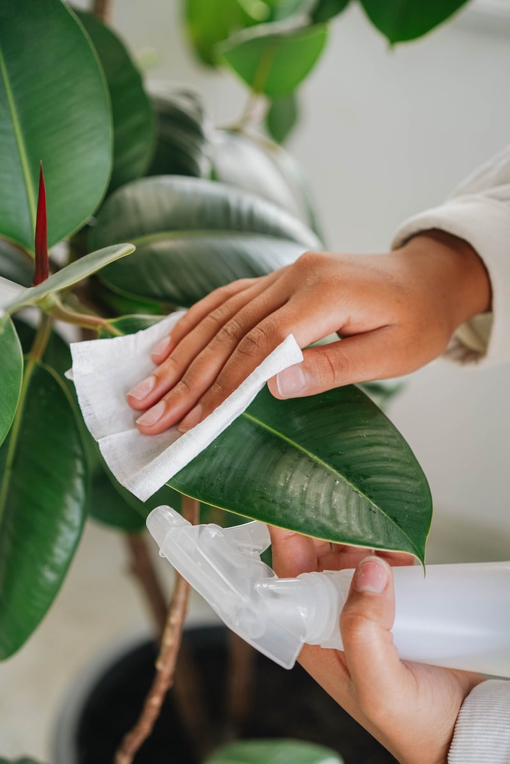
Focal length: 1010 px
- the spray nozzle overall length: 8.9 cm
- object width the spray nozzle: 4.0 cm
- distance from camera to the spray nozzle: 44.4 cm
